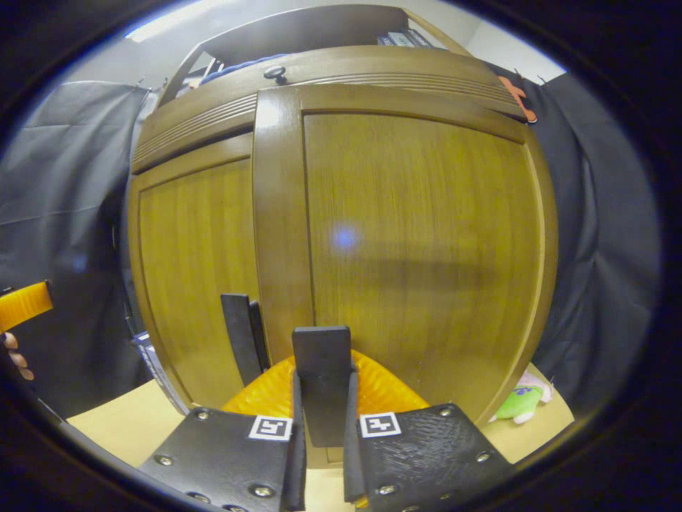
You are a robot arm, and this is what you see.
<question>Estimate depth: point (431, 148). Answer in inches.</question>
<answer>It's about 6.1 inches away.</answer>
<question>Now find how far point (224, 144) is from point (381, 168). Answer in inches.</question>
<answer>Around 7.1 inches, point to point.</answer>
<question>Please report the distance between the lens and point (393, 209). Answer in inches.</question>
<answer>It's 6.3 inches away.</answer>
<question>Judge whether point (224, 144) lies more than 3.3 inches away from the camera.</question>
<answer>Yes.</answer>
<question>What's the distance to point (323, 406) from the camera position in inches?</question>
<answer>Looks like 4.3 inches.</answer>
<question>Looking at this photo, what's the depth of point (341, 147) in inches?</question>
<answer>That's 6.0 inches.</answer>
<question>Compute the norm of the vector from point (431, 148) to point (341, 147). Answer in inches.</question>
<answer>Looks like 2.9 inches.</answer>
